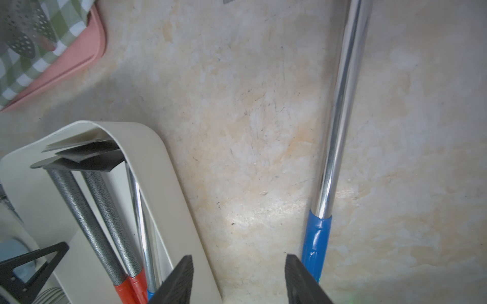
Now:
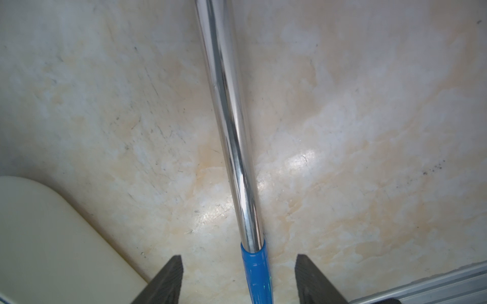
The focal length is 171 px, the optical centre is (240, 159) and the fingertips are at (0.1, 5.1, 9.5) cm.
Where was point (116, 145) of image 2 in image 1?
[238, 110]
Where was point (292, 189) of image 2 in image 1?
[365, 175]
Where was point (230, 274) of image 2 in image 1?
[283, 244]
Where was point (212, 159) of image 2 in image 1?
[306, 135]
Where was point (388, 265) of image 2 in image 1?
[442, 280]
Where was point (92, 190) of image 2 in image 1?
[205, 140]
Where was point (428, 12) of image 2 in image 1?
out of view
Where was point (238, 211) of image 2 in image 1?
[319, 179]
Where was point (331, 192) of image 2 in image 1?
[400, 186]
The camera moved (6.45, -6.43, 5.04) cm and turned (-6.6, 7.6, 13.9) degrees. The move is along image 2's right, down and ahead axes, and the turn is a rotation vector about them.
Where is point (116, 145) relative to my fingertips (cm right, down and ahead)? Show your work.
Same point in image 1: (238, 110)
Lens distortion: small
Without the rotation = (238, 110) rotated by (6.6, -7.6, -13.9) degrees = (200, 92)
Parallax in x = 200 - 116 = 84 px
Pixels from centre = 200 - 240 = -40 px
Depth = (focal length * move right - pixels from centre * move ahead) / parallax = (171 * 6.45 - (-40) * 5.04) / 84 = (1102.95 - (-201.6)) / 84 = 1304.55 / 84 = 15.5 cm
Right of the camera = (x - centre x) * depth / focal length = (116 - 240) * 15.5 / 171 = -11.2 cm
Down from the camera = (y - centre y) * depth / focal length = (145 - 159) * 15.5 / 171 = -1.3 cm
Offset = (right, down, depth) - fingertips = (-11.2, -1.3, 15.5) - (0.1, 5.1, 9.5) = (-11.3, -6.4, 6.0) cm
Is that point where the fingertips would close? no
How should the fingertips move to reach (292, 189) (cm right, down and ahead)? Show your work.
Same point in image 1: (365, 175)
Lens distortion: small
Without the rotation = (365, 175) rotated by (6.6, -7.6, -13.9) degrees = (332, 129)
Parallax in y = 129 - 189 = -60 px
Pixels from centre = 129 - 159 = -30 px
Depth = (focal length * move down - pixels from centre * move ahead) / parallax = (171 * (-6.43) - (-30) * 5.04) / (-60) = (-1099.53 - (-151.2)) / (-60) = -948.33 / (-60) = 15.8 cm
Right of the camera ≈ 4.8 cm
Down from the camera ≈ 2.5 cm
Offset = (right, down, depth) - fingertips = (4.8, 2.5, 15.8) - (0.1, 5.1, 9.5) = (4.7, -2.6, 6.3) cm
Is that point where the fingertips would close? no
